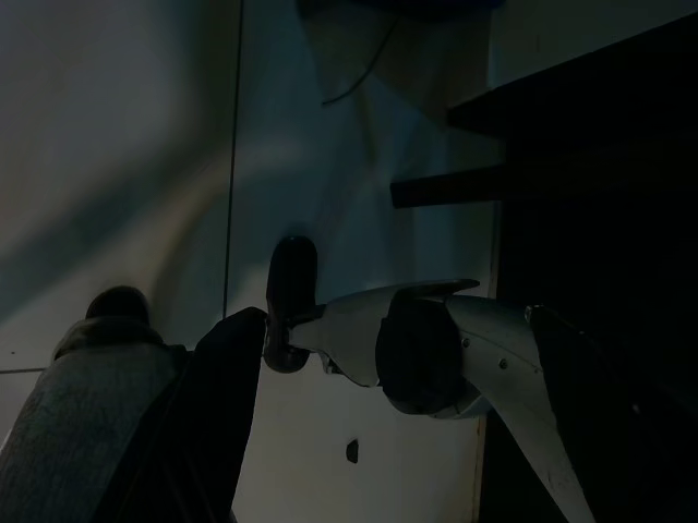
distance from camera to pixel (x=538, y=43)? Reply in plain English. Relative to the camera, pixel (x=538, y=43) sits at a depth of 594 millimetres.
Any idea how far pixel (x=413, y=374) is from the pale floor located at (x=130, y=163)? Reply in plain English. The distance of pixel (x=413, y=374) from the pale floor located at (x=130, y=163) is about 424 millimetres.
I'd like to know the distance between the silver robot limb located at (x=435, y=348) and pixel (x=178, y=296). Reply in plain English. Going straight from the silver robot limb located at (x=435, y=348) to pixel (x=178, y=296) covers 393 millimetres.
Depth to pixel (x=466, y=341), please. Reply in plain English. The distance from the camera to pixel (x=466, y=341) comes out to 284 millimetres.
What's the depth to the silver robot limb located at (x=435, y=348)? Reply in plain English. Measured from the camera, the silver robot limb located at (x=435, y=348) is 283 millimetres away.
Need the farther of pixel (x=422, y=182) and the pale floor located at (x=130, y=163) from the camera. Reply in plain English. Between pixel (x=422, y=182) and the pale floor located at (x=130, y=163), the greater distance from the camera belongs to pixel (x=422, y=182).
